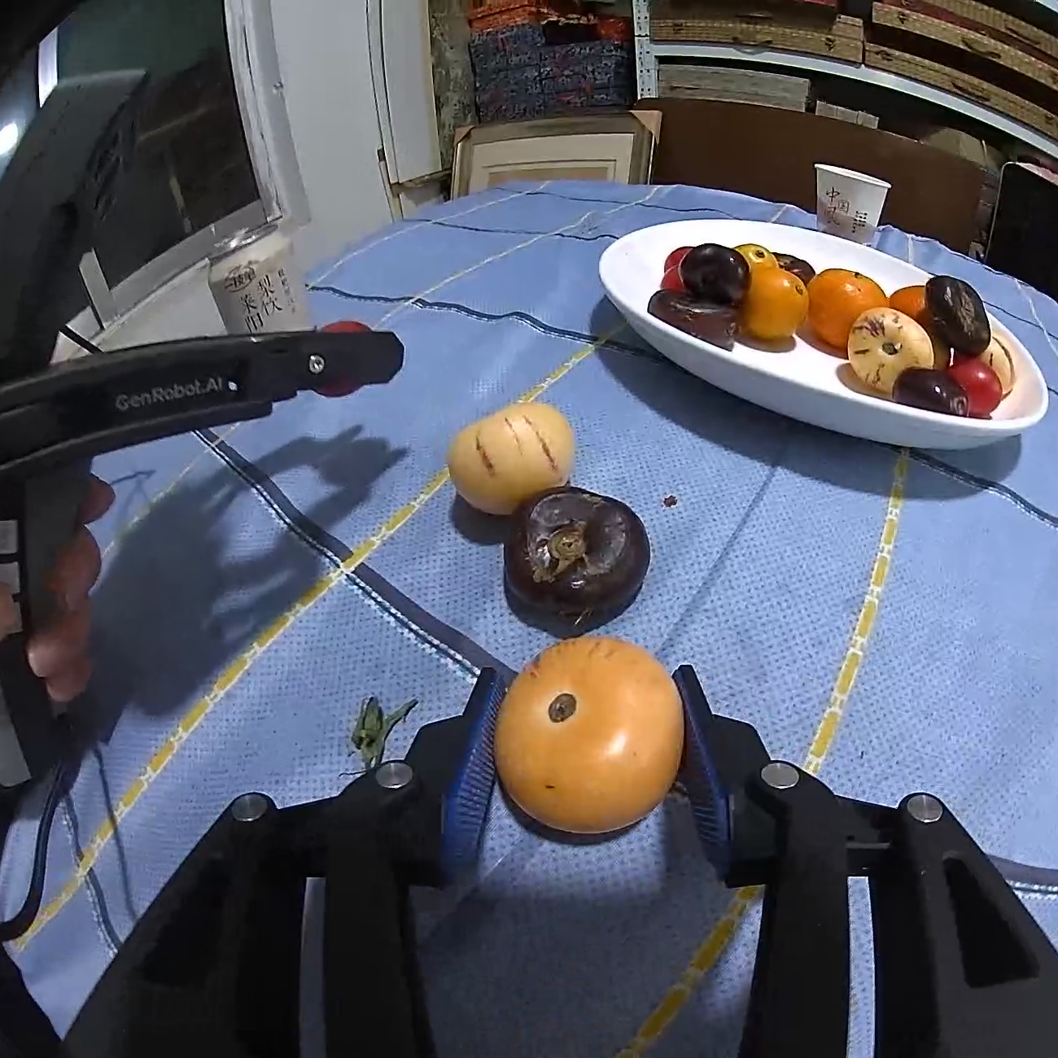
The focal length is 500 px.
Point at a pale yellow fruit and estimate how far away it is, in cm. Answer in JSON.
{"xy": [511, 456], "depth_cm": 14.1}
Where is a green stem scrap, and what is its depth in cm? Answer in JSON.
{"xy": [375, 725], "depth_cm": 12.2}
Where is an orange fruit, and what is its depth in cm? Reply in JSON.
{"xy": [587, 733], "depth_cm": 9.5}
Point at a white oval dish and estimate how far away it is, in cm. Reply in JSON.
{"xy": [790, 400], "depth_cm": 16.3}
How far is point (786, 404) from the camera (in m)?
0.167
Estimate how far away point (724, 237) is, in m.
0.289
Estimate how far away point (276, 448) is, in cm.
20.8
